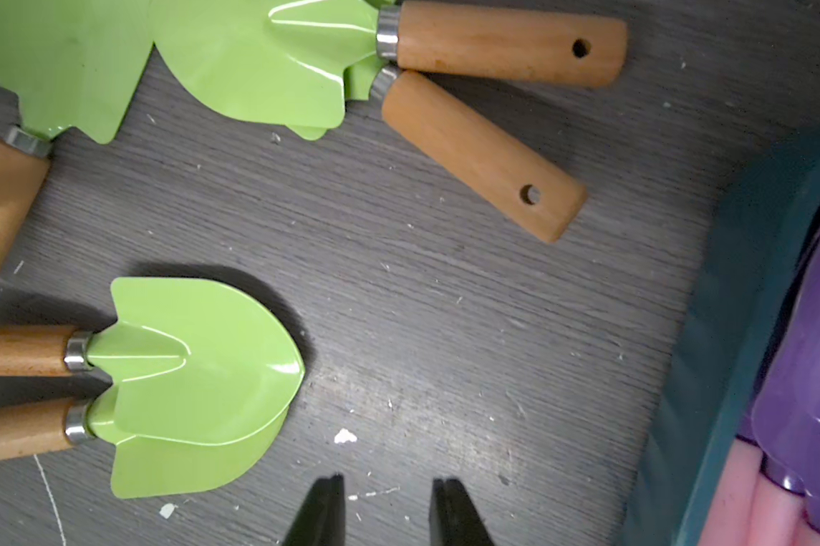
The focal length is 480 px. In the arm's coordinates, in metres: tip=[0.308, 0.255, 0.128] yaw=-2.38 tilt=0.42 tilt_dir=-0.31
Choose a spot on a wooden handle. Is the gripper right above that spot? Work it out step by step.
Wooden handle: at (533, 192)
Spot straight below the gripper: (455, 327)
Error right in the picture ≈ 0.028 m
Error up in the picture ≈ 0.055 m
Picture right, in the arm's axes = (cos(yaw), sin(yaw)) = (cos(-2.38), sin(-2.38)) = (-0.724, -0.690)
Picture up, in the arm's axes = (-sin(yaw), cos(yaw)) = (0.690, -0.724)
Move = error right · picture right + error up · picture up = 0.028 · (-0.724, -0.690) + 0.055 · (0.690, -0.724) = (0.018, -0.059) m
Goal = tip + move = (0.308, 0.255) + (0.018, -0.059) = (0.326, 0.196) m
Distance to move = √(0.018² + (-0.059)²) = 0.062 m
Lined up (within 0.02 m)? 0.062 ≥ 0.02, so no
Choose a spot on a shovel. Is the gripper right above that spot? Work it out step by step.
Shovel: at (60, 36)
Spot straight below the gripper: (455, 327)
Error right in the picture ≈ -0.179 m
Error up in the picture ≈ 0.117 m
Picture right, in the arm's axes = (cos(yaw), sin(yaw)) = (cos(-2.38), sin(-2.38)) = (-0.724, -0.690)
Picture up, in the arm's axes = (-sin(yaw), cos(yaw)) = (0.690, -0.724)
Move = error right · picture right + error up · picture up = -0.179 · (-0.724, -0.690) + 0.117 · (0.690, -0.724) = (0.210, 0.039) m
Goal = tip + move = (0.308, 0.255) + (0.210, 0.039) = (0.518, 0.294) m
Distance to move = √(0.210² + 0.039²) = 0.214 m
Lined up (within 0.02 m)? 0.214 ≥ 0.02, so no
